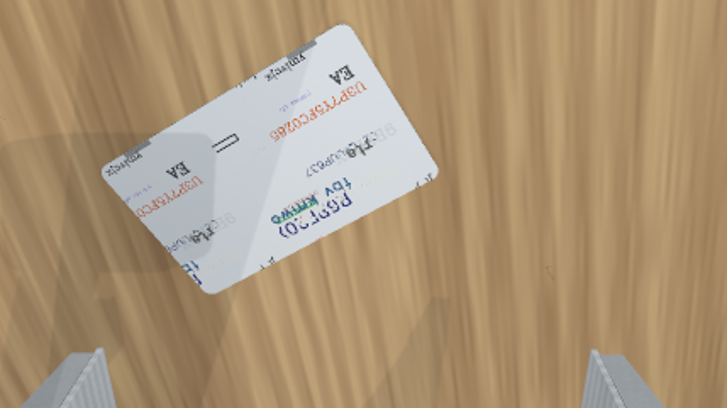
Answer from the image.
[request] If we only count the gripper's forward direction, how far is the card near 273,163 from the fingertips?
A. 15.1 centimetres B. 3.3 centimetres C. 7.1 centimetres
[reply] C. 7.1 centimetres
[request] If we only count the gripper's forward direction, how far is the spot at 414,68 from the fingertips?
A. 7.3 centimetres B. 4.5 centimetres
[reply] A. 7.3 centimetres
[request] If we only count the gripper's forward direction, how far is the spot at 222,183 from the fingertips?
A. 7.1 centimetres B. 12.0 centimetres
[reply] A. 7.1 centimetres
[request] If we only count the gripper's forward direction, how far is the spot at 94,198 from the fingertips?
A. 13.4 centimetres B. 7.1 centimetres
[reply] B. 7.1 centimetres
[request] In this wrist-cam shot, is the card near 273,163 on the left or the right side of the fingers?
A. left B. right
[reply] A. left
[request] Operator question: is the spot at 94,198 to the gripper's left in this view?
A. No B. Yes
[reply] B. Yes
